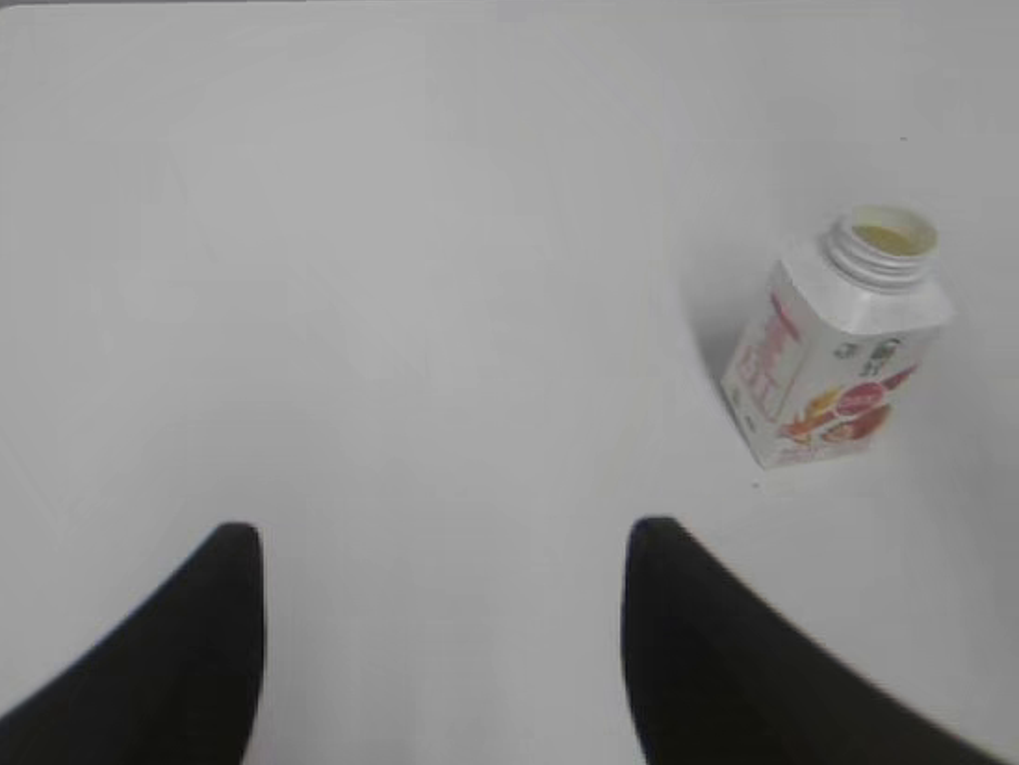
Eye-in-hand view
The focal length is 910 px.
Operator: From end to end, how long is the bottle? Roughly is fine.
Robot: Measured end to end, the bottle is approximately 12 cm.
